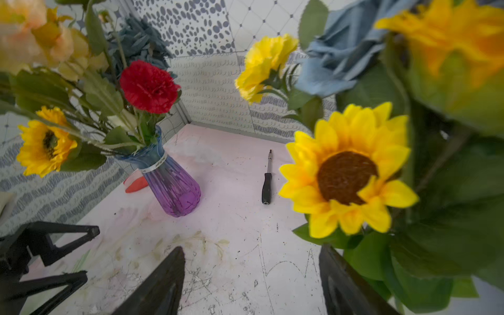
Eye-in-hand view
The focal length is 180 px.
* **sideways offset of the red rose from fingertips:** left: 13.5 cm
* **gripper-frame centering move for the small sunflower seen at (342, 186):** right: 5.3 cm, up: 2.7 cm
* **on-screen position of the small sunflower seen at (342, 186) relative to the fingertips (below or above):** above
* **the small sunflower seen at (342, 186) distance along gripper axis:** 2.1 cm
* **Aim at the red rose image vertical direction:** up
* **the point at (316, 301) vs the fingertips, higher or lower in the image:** lower
